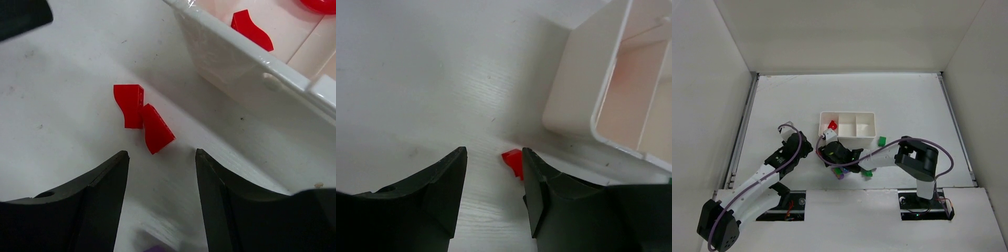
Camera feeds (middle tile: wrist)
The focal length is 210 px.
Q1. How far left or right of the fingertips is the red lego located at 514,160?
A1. Right 1.5 cm

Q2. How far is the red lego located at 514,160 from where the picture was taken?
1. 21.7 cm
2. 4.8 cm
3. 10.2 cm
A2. 1

